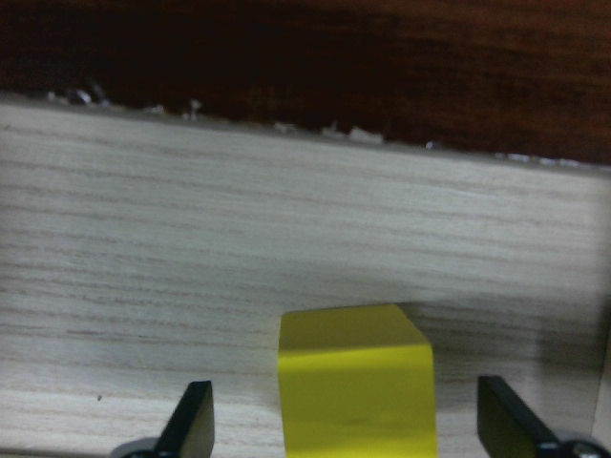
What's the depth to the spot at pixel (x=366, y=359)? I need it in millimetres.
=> 146
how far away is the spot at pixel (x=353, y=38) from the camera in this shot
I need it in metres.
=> 0.094
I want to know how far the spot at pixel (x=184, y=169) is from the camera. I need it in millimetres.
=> 180
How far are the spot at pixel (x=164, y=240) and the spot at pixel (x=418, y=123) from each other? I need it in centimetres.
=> 12.3
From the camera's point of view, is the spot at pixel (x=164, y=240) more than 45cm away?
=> No.
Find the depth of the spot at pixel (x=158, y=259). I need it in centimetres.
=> 18.3
